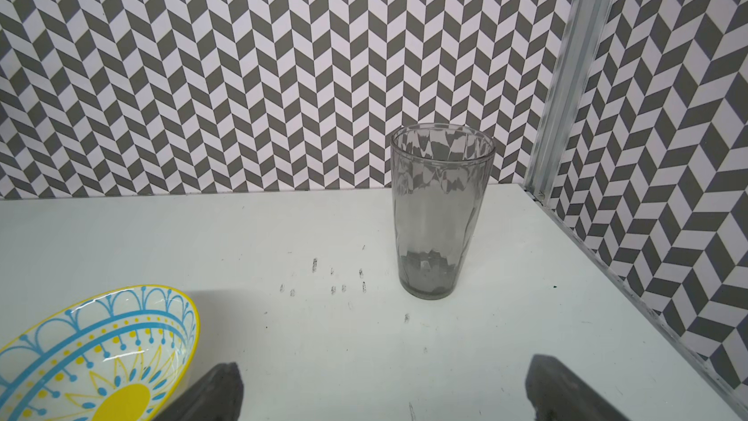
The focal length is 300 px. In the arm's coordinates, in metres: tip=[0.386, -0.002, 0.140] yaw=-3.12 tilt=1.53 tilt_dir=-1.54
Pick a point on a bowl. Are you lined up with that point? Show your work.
Bowl: pixel (30, 364)
Where the gripper would land, going straight down: below the picture
Error right in the picture ~ -0.229 m
Error up in the picture ~ 0.063 m
Picture right, in the arm's axes = (cos(yaw), sin(yaw)) = (cos(-3.12), sin(-3.12)) = (-1.000, -0.022)
Picture up, in the arm's axes = (-sin(yaw), cos(yaw)) = (0.022, -1.000)
Move = error right * picture right + error up * picture up = -0.229 * (-1.000, -0.022) + 0.063 * (0.022, -1.000) = (0.230, -0.058) m
New position = tip + move = (0.386, -0.002) + (0.230, -0.058) = (0.616, -0.060) m
Length of the move = sqrt(0.230**2 + (-0.058)**2) = 0.237 m
Lined up (within 0.02 m)? 0.237 >= 0.02, so no
